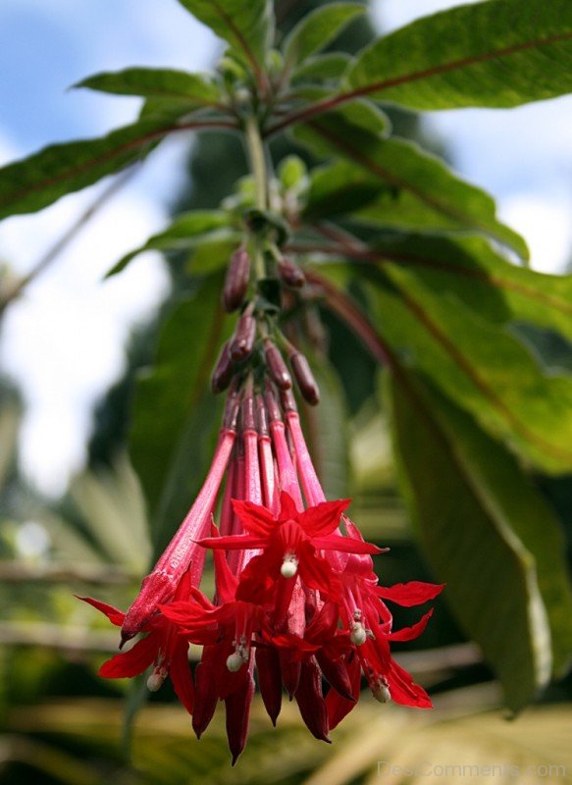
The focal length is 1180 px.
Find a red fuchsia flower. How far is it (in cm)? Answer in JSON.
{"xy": [268, 588], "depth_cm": 20.2}
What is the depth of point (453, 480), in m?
0.342
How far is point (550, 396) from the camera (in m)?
0.342
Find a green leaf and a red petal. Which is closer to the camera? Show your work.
Green leaf: at (472, 548), depth ≈ 33.0 cm
Red petal: at (238, 716), depth ≈ 20.9 cm
Depths: 20.9 < 33.0
Closer to the camera: red petal
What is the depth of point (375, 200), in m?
0.340
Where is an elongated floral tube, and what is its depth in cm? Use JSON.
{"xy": [179, 545], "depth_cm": 21.9}
